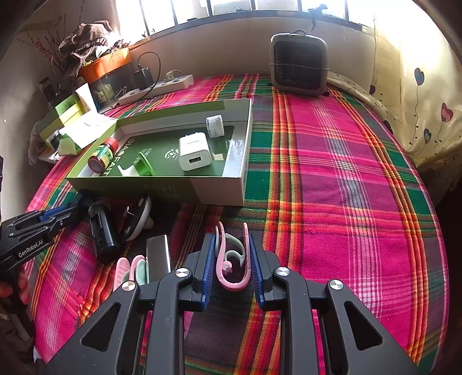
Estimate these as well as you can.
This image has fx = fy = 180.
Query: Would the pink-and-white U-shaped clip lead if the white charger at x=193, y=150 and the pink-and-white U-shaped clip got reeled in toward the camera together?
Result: yes
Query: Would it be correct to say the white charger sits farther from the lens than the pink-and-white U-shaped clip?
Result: yes
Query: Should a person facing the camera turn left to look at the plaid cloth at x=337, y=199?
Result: yes
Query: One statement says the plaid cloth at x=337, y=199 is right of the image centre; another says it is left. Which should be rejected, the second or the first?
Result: the second
